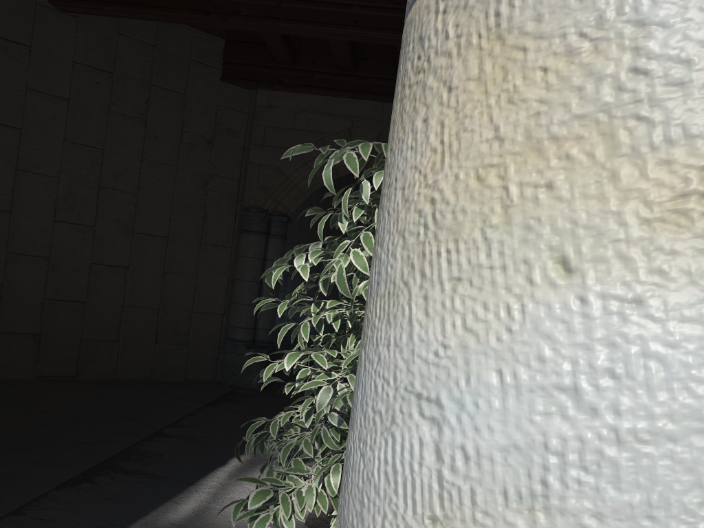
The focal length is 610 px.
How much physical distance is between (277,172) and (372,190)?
4972 mm

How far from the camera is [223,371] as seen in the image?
19.6 feet

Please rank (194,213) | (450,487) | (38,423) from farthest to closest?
(194,213), (38,423), (450,487)

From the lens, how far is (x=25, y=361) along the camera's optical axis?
5.13 meters

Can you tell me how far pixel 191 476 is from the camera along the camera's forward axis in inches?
134

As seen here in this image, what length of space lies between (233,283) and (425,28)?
6.06 metres

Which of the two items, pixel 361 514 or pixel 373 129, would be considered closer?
pixel 361 514

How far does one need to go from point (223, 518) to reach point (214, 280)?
3.46m

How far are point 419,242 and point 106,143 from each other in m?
5.71

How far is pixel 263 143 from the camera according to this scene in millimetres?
5978

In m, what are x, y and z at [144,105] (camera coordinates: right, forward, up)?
(-1.88, 5.50, 1.69)

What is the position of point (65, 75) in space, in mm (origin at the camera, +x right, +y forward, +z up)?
(-2399, 5102, 1813)

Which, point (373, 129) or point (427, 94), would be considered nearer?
point (427, 94)

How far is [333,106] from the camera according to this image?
5.91 metres

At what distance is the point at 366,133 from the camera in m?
5.88

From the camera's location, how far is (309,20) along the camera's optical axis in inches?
170

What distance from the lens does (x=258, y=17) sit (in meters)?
4.34

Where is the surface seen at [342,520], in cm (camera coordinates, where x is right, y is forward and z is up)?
(0, 26, -10)

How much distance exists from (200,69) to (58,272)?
2.29 metres

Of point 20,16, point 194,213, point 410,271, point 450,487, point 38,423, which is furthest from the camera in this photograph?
point 194,213

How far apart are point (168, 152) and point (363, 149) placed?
4864 millimetres

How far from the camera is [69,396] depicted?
4770 millimetres

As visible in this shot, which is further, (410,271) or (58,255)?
(58,255)
